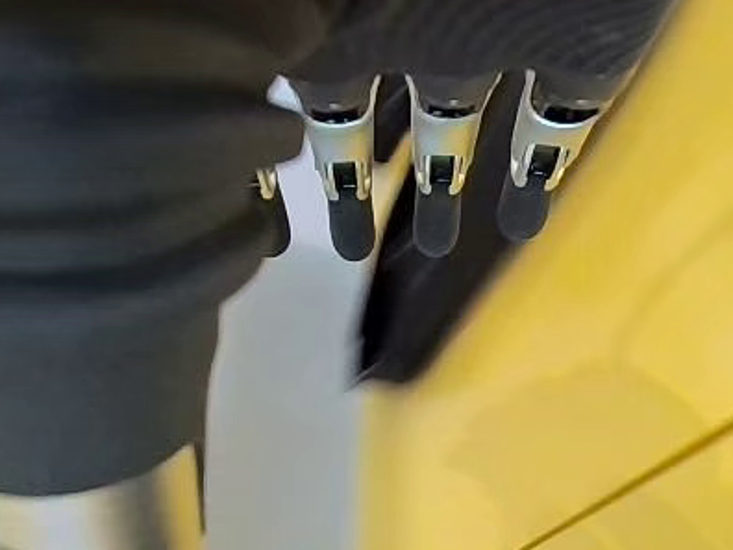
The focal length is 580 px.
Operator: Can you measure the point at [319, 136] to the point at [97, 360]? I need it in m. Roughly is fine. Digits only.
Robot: 0.11
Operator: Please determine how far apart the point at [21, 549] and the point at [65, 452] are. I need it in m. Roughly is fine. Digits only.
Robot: 0.02
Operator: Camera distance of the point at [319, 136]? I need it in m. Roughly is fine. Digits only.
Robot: 0.17
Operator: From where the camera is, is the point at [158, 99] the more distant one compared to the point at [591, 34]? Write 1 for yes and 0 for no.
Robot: 0
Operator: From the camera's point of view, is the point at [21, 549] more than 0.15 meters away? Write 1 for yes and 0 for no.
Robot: 0
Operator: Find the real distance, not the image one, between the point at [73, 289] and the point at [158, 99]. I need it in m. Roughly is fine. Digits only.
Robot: 0.02
